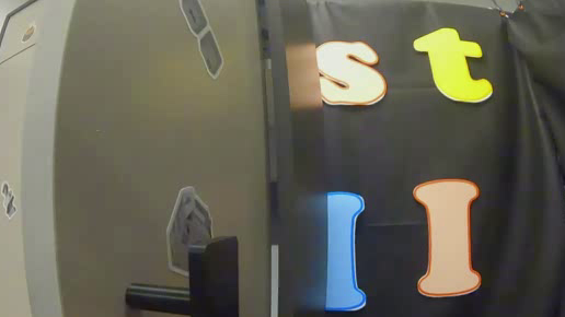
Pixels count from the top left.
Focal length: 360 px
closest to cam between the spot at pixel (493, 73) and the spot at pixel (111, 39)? spot at pixel (111, 39)
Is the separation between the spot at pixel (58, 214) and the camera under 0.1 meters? Yes.
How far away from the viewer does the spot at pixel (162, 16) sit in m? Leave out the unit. 0.145
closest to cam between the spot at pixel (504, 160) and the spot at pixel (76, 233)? spot at pixel (76, 233)
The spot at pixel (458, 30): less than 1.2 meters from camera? Yes.
